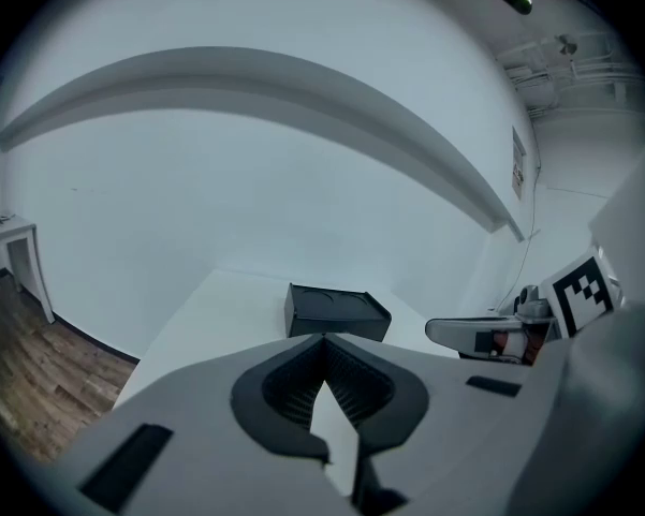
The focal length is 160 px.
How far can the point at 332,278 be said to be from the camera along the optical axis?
27.36 inches

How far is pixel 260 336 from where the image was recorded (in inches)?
12.70

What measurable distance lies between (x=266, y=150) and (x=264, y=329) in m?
0.574

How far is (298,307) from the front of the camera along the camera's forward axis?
34.4cm

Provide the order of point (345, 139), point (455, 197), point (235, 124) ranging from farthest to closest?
1. point (455, 197)
2. point (345, 139)
3. point (235, 124)

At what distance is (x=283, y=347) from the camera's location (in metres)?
0.085

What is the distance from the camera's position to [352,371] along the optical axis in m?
0.073

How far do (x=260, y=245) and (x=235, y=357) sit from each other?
21.96 inches

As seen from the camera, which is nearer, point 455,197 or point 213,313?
point 213,313

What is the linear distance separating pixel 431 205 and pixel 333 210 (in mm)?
562

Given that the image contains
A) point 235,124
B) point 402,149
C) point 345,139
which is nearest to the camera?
point 235,124

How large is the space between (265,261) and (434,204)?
34.79 inches

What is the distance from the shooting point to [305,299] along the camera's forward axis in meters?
0.379

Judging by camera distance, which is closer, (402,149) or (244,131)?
(244,131)

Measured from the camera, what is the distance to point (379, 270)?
2.467 feet

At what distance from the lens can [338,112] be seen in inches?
20.22

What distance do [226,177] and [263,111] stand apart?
0.931 ft

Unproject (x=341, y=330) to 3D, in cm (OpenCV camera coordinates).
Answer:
(4.2, 16.1, 33.8)

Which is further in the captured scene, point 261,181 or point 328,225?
point 328,225

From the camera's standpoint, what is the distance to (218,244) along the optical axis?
0.538m

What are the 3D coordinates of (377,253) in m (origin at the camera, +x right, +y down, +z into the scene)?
(0.252, -0.020, 0.724)

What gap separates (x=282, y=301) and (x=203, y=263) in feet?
1.178

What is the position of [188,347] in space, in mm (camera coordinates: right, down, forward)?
(-246, 165, 225)
